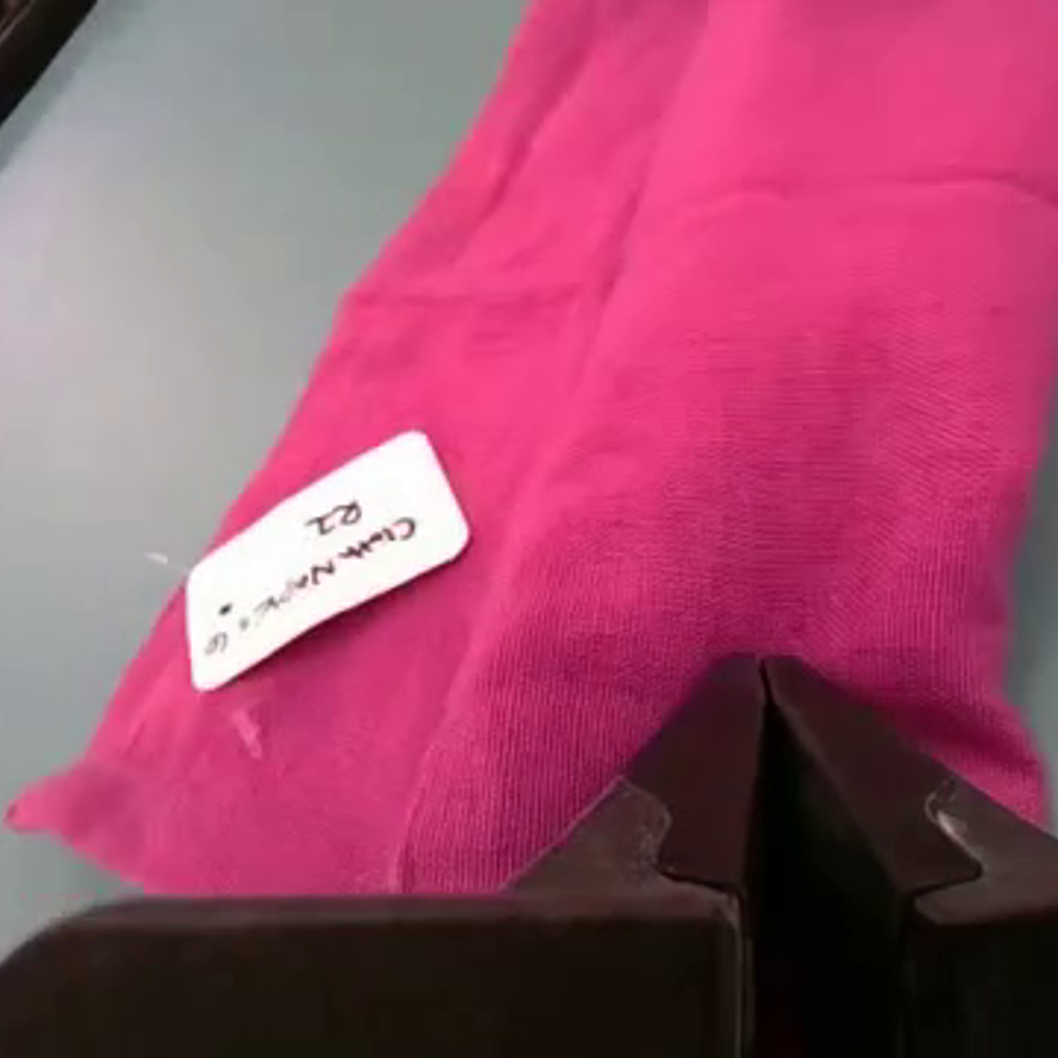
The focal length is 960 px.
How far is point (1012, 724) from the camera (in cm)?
11.1
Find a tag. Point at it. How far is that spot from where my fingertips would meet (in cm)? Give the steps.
Where the fingertips would meet: pixel (757, 705), depth: about 11.0 cm
Tag: pixel (362, 530), depth: about 15.8 cm
Ahead = object depth - fingertip depth = 15.8 - 11.0 = 4.8 cm
Right of the fingertips: about -6.1 cm
Down from the fingertips: about -2.0 cm
Straight-line distance = sqrt(ahead^2 + right^2 + down^2) = sqrt(4.8^2 + (-6.1)^2 + (-2.0)^2) = 8.0 cm
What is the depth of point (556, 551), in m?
0.13
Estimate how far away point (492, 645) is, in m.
0.13
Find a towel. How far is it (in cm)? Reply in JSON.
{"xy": [703, 318], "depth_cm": 13.8}
